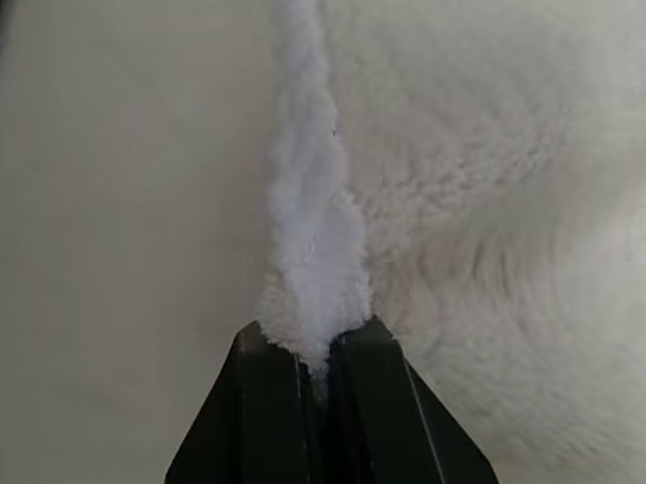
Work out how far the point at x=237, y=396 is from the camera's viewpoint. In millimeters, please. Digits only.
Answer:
71
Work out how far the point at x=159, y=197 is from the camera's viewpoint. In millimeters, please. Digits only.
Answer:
167
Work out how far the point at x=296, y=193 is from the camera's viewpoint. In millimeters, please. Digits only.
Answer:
91
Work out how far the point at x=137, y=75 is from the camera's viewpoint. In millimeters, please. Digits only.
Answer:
177
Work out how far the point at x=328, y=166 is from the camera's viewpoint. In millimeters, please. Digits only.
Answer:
95
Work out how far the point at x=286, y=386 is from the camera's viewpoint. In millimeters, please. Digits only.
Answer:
72
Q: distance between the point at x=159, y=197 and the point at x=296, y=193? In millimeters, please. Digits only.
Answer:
85
